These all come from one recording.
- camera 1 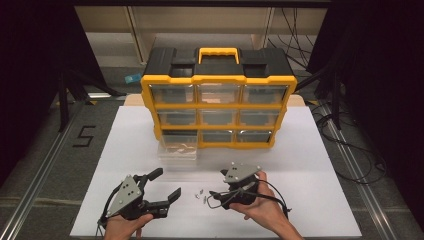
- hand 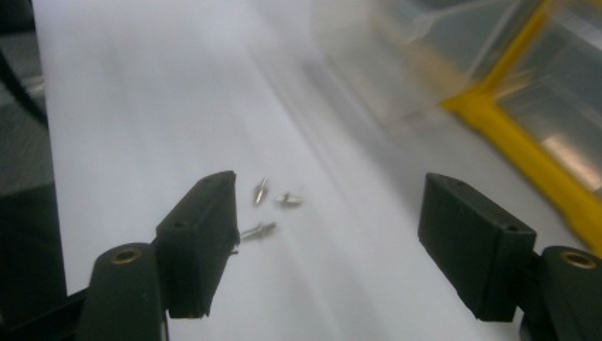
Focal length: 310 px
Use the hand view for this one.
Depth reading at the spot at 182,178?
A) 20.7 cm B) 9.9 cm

A

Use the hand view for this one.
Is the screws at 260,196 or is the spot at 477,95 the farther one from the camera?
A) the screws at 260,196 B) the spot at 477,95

B

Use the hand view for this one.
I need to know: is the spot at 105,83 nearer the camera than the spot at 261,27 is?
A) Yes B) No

A

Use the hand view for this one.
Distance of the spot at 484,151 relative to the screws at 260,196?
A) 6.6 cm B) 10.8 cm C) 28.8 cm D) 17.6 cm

D

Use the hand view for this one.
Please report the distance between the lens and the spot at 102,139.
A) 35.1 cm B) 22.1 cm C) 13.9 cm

B

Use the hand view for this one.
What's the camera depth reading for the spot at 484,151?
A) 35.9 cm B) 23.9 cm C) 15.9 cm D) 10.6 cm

B

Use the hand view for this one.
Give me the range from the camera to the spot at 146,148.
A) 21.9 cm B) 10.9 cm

A

